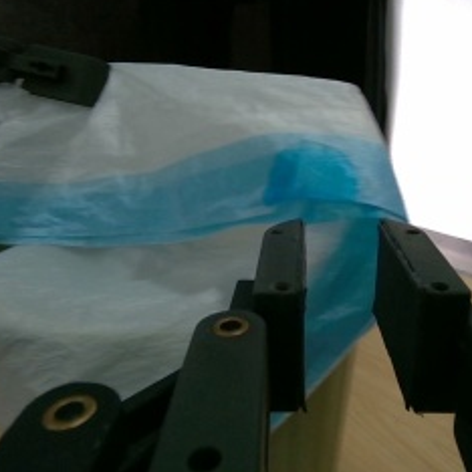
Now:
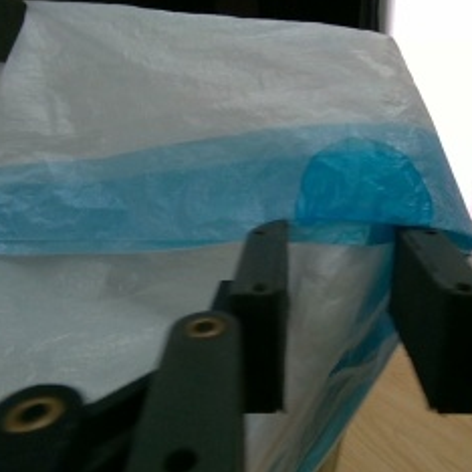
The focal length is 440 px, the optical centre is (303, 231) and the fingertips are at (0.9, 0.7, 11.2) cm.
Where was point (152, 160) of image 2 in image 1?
[186, 170]
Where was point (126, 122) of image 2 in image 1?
[165, 142]
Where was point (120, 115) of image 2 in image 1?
[161, 137]
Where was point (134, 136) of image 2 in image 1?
[172, 152]
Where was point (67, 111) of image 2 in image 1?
[131, 138]
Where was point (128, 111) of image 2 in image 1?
[167, 134]
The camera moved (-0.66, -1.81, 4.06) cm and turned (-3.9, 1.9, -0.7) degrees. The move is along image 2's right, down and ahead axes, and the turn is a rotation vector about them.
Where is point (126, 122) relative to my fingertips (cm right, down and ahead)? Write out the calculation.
In image 1: (165, 142)
Lens distortion: small
Without the rotation = (165, 142) rotated by (3.9, -1.9, 0.7) degrees = (148, 107)
Disparity in x = 148 − 126 = 22 px
Pixels from centre = 148 − 303 = -155 px
Depth = (focal length × move right − pixels from centre × move ahead) ÷ disparity = (440 × (-0.66) − (-155) × 4.06) ÷ 22 = (-290.4 − (-629.3)) ÷ 22 = 338.9 ÷ 22 = 15.4 cm
Right of the camera = (x − centre x) × depth ÷ focal length = (126 − 303) × 15.4 ÷ 440 = -6.2 cm
Down from the camera = (y − centre y) × depth ÷ focal length = (122 − 231) × 15.4 ÷ 440 = -3.8 cm
From the fingertips = (right, down, depth) − fingertips = (-6.2, -3.8, 15.4) − (0.9, 0.7, 11.2) = (-7.1, -4.5, 4.2) cm
Would closing now pinch that exact spot? no
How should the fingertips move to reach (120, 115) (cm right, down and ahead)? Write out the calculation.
In image 1: (161, 137)
Lens distortion: small
Without the rotation = (161, 137) rotated by (3.9, -1.9, 0.7) degrees = (143, 102)
Disparity in x = 143 − 120 = 23 px
Pixels from centre = 143 − 303 = -160 px
Depth = (focal length × move right − pixels from centre × move ahead) ÷ disparity = (440 × (-0.66) − (-160) × 4.06) ÷ 23 = (-290.4 − (-649.6)) ÷ 23 = 359.2 ÷ 23 = 15.6 cm
Right of the camera = (x − centre x) × depth ÷ focal length = (120 − 303) × 15.6 ÷ 440 = -6.5 cm
Down from the camera = (y − centre y) × depth ÷ focal length = (115 − 231) × 15.6 ÷ 440 = -4.1 cm
From the fingertips = (right, down, depth) − fingertips = (-6.5, -4.1, 15.6) − (0.9, 0.7, 11.2) = (-7.4, -4.8, 4.4) cm
Would closing now pinch that exact spot? no
